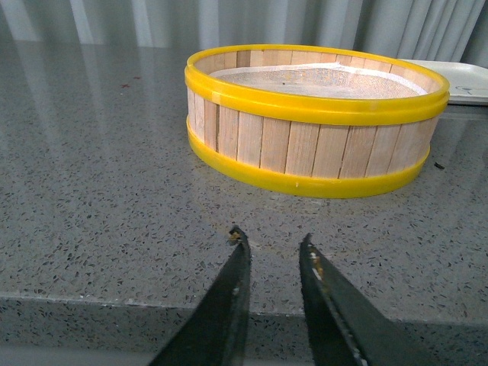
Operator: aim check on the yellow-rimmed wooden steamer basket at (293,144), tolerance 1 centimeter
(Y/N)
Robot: N
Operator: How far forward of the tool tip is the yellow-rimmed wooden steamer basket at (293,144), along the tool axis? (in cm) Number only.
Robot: 10.5
